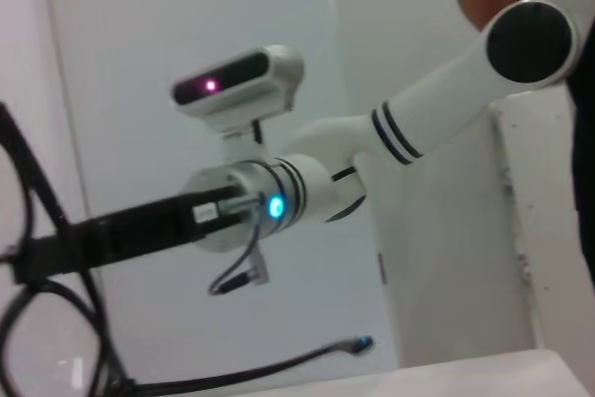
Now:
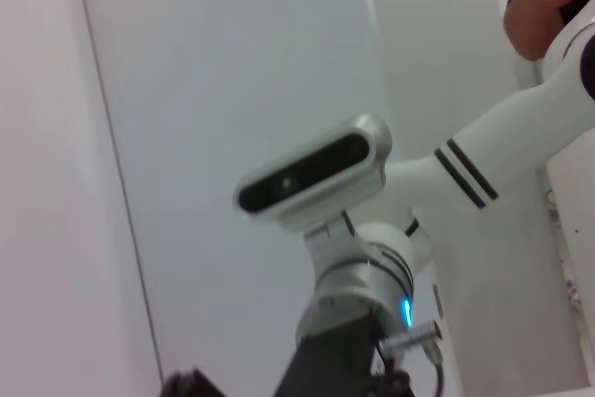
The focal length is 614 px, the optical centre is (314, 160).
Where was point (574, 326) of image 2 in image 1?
[524, 298]
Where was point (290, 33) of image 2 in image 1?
[246, 4]
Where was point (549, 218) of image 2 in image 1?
[504, 194]
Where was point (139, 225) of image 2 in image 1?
[92, 190]
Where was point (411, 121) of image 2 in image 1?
[376, 96]
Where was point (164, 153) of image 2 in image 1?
[117, 119]
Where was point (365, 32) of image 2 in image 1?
[320, 5]
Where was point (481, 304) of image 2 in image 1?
[436, 276]
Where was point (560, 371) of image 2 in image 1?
[509, 340]
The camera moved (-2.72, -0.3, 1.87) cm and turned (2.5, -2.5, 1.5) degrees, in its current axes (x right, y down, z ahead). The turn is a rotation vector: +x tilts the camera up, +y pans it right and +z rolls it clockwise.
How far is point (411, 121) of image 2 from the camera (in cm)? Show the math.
Same point in image 1: (376, 96)
Lens distortion: small
Corrected for the turn = (376, 96) rotated by (-2.5, 2.5, -1.5) degrees = (402, 121)
Shift in x = 402 − 411 = -9 px, too small to triangulate
Estimated depth ≈ 195.1 cm
